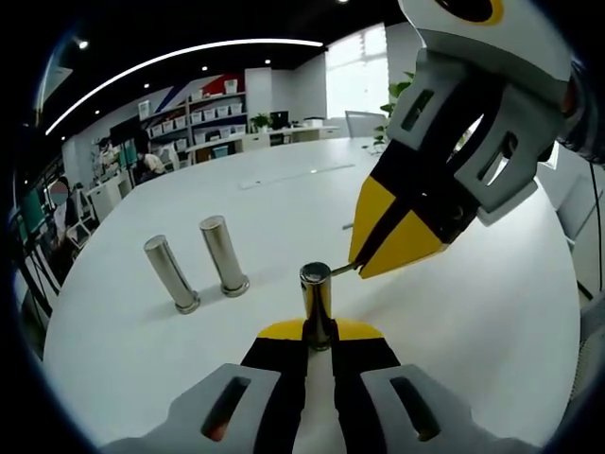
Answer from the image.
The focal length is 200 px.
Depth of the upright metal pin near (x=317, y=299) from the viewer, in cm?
8.8 cm
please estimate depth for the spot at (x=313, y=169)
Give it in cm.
47.3 cm
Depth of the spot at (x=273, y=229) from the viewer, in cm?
24.1 cm
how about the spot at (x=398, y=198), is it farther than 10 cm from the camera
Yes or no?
no
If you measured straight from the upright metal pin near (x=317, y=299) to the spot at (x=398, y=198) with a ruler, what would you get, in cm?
5.9 cm
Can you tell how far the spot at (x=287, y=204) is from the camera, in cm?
30.1 cm
